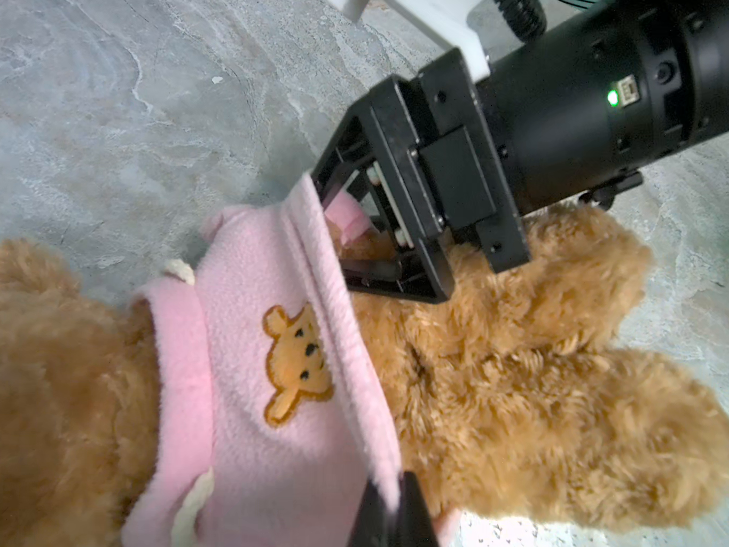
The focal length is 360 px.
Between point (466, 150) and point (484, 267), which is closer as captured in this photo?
point (466, 150)

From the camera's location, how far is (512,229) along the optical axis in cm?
10.9

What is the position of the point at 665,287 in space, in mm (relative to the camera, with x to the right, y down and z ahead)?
(229, 10, 258)

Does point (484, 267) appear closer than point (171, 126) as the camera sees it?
Yes

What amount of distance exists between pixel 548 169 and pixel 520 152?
1.1 cm

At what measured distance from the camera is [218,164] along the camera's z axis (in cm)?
27.0

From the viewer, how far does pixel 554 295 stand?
0.428ft

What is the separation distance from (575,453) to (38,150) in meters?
0.356

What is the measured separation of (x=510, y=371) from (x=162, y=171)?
10.10 inches

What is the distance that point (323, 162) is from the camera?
0.127 m

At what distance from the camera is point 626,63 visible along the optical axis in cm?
10.5

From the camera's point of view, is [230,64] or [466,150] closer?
[466,150]

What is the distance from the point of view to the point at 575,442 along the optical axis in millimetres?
119

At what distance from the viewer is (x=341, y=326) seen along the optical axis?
0.097 meters

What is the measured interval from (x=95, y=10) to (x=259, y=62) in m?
0.144

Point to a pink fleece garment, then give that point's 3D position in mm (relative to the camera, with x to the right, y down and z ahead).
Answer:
[281, 440], at (-23, 44, 103)

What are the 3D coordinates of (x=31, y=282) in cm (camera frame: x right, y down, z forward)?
(-12.5, 0.3, 14.4)

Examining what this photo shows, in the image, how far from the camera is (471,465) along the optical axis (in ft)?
0.410
